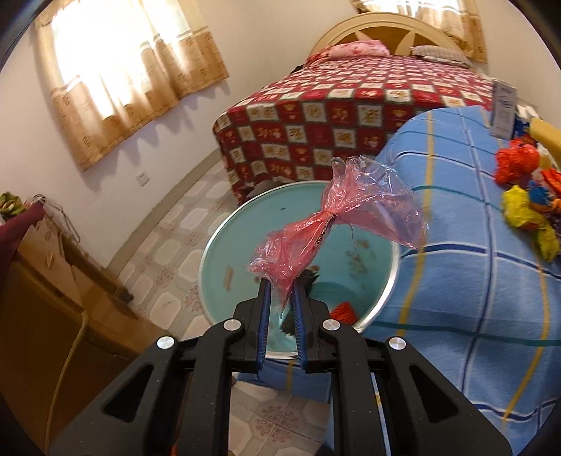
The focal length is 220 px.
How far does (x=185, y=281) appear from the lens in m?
1.033

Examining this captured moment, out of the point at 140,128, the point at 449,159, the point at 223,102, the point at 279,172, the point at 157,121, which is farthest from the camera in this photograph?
the point at 223,102

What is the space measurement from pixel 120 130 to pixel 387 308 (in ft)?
5.320

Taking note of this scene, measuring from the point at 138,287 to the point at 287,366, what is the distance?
1176mm

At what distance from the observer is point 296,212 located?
32.1 centimetres

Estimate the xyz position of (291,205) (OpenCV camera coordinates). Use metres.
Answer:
(0.015, -0.037, 0.314)

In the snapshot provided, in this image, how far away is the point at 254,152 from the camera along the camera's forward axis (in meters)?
0.972

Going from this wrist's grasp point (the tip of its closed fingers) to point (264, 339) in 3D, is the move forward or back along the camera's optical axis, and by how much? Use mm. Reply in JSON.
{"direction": "back", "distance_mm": 57}

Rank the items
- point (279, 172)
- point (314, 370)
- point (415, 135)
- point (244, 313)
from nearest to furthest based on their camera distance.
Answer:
point (314, 370)
point (244, 313)
point (415, 135)
point (279, 172)

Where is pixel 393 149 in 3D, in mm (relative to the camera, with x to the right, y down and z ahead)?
(178, -128, 291)

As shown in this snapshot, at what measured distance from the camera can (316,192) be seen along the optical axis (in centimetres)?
29.0

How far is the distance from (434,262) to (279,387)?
352mm

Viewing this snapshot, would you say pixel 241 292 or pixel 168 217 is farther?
pixel 168 217

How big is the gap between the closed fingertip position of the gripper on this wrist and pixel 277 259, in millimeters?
27

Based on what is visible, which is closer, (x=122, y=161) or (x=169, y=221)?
(x=122, y=161)

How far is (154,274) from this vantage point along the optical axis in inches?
44.65

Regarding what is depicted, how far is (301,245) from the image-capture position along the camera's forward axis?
0.373 ft

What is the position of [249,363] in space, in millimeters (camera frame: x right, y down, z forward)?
(-10, 44, 61)

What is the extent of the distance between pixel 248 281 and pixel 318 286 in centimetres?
14.9

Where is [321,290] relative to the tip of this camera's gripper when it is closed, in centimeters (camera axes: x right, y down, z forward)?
(7.9, 8.0, 26.9)

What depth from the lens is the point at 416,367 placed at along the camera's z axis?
4.9 cm

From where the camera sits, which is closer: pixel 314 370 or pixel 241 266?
pixel 314 370

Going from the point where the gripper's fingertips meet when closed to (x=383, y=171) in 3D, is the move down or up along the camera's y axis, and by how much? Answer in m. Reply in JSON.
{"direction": "up", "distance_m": 0.076}

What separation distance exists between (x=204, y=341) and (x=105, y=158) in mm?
1577

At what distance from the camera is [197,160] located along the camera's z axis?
5.718ft

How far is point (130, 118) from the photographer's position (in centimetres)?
104.6

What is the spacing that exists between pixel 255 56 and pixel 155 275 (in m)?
2.524
